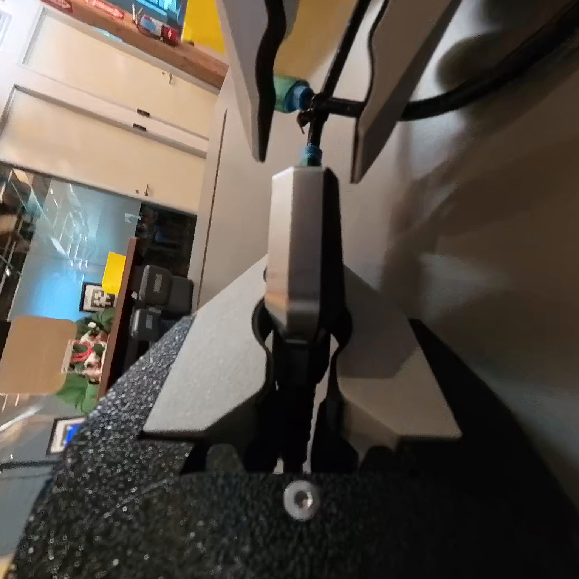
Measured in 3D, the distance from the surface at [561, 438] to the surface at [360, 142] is 111 millimetres.
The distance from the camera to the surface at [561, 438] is 74 millimetres.
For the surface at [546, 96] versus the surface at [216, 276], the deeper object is the surface at [216, 276].
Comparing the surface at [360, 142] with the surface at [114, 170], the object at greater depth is the surface at [114, 170].
